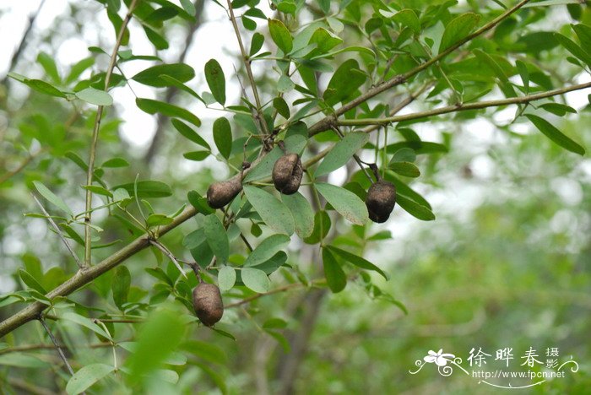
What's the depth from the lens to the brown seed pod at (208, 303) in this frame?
about 43 cm
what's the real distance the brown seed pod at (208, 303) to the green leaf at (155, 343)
about 13 cm
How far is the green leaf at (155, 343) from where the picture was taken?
about 29 cm
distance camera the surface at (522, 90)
about 48 cm
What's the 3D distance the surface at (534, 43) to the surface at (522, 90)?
about 15 cm
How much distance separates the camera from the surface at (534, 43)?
about 62 cm
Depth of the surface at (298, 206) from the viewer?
about 47 cm
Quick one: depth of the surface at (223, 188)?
about 44 cm
